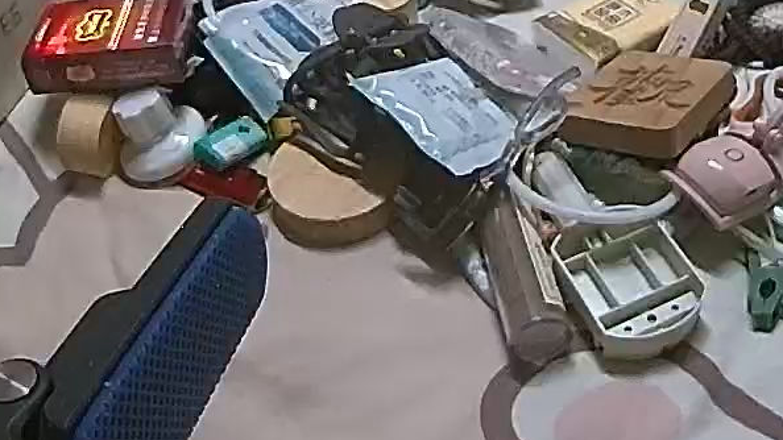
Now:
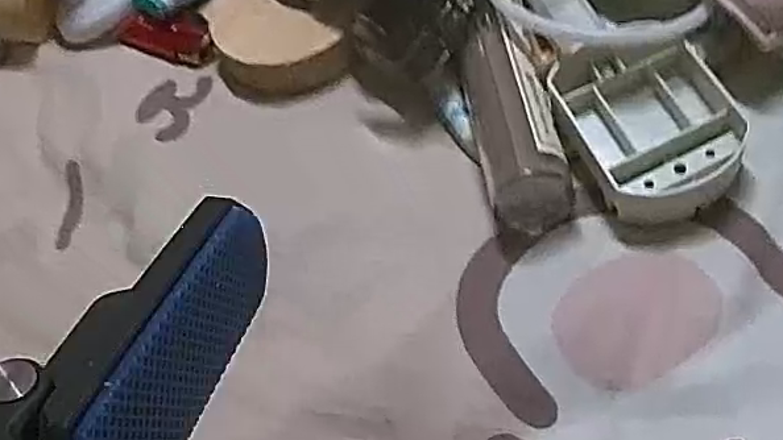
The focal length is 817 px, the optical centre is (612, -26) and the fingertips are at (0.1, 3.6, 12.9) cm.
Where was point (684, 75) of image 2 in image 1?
[656, 247]
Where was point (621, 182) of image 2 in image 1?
[607, 327]
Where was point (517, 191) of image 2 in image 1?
[529, 333]
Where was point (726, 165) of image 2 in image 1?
[688, 316]
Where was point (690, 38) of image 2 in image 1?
[662, 219]
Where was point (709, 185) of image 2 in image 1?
[674, 331]
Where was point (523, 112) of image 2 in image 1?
[532, 272]
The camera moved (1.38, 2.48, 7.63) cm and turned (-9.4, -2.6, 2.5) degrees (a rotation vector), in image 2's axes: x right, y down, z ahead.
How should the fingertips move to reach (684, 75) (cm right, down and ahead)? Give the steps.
Match in image 1: (656, 247)
Lens distortion: too large to triangulate
Depth ≈ 25.6 cm
Right of the camera = (x - centre x) * depth / focal length = (684 - 612) * 25.6 / 817 = 2.3 cm
Down from the camera = (y - centre y) * depth / focal length = (75 - (-26)) * 25.6 / 817 = 3.2 cm
Offset = (right, down, depth) - fingertips = (2.3, 3.2, 25.6) - (0.1, 3.6, 12.9) = (2.2, -0.4, 12.7) cm
Would closing now pinch that exact spot? no
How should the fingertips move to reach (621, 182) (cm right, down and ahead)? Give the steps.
Match in image 1: (607, 327)
Lens distortion: significant, but it mostly cancels in the depth
Corrected for the turn = (607, 327) rotated by (9.4, 2.6, -2.5) degrees = (655, 177)
Parallax in x = 655 - 621 = 34 px
Pixels from centre = 655 - 612 = 43 px
Depth = (focal length * move right - pixels from centre * move ahead) / parallax = (817 * 1.38 - 43 * 7.63) / 34 = (1127.46 - 328.09) / 34 = 799.37 / 34 = 23.5 cm
Right of the camera = (x - centre x) * depth / focal length = (621 - 612) * 23.5 / 817 = 0.3 cm
Down from the camera = (y - centre y) * depth / focal length = (182 - (-26)) * 23.5 / 817 = 6.0 cm
Offset = (right, down, depth) - fingertips = (0.3, 6.0, 23.5) - (0.1, 3.6, 12.9) = (0.2, 2.4, 10.6) cm
Would closing now pinch that exact spot? no
